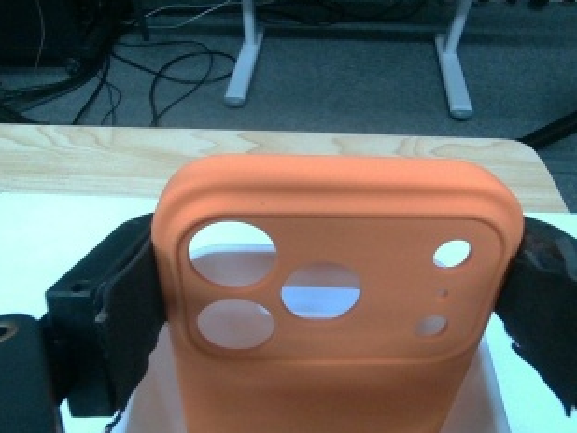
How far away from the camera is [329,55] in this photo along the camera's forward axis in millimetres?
1559

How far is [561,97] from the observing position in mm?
1407

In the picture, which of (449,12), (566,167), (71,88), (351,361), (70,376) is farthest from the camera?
(449,12)

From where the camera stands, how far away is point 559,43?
1620 millimetres

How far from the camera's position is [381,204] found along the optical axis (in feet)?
0.24

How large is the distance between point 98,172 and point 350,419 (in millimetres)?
285

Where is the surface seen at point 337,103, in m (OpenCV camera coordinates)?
(0.166, -0.386, 1.383)

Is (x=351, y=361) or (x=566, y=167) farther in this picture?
(x=566, y=167)

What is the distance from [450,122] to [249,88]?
2.280 ft

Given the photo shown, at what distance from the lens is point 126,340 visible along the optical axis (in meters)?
0.07

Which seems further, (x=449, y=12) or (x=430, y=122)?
(x=449, y=12)

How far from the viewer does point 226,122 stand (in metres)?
1.33

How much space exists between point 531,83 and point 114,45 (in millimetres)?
1593

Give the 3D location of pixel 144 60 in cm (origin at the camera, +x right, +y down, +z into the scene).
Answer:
(-54.9, -59.7, 154.2)

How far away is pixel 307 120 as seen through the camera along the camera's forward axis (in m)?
1.33

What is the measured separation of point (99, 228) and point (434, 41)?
1.69 meters

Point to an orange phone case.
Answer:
(333, 299)

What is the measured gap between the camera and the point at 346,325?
0.285ft
